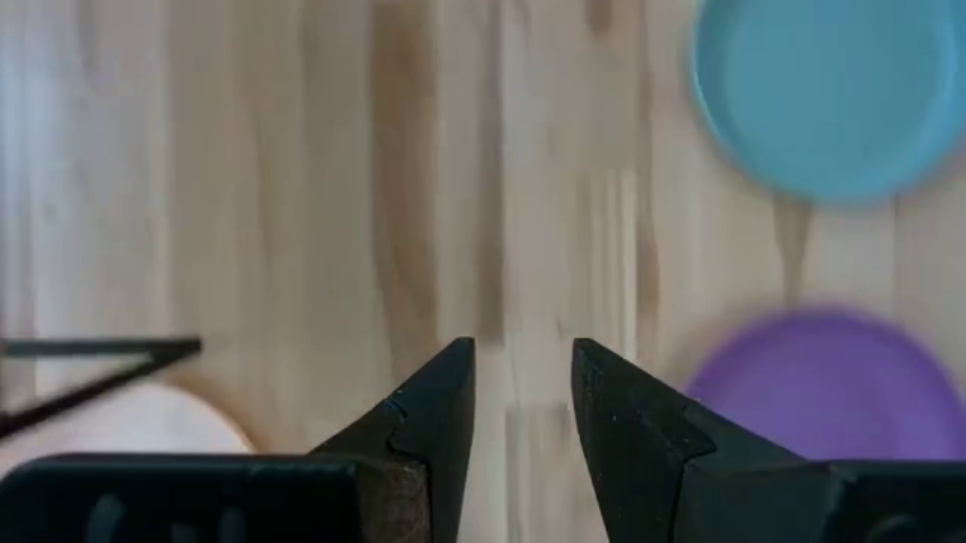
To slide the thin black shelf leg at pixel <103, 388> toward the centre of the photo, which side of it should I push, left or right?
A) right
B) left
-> B
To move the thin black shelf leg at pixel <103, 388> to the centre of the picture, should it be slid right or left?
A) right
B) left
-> A
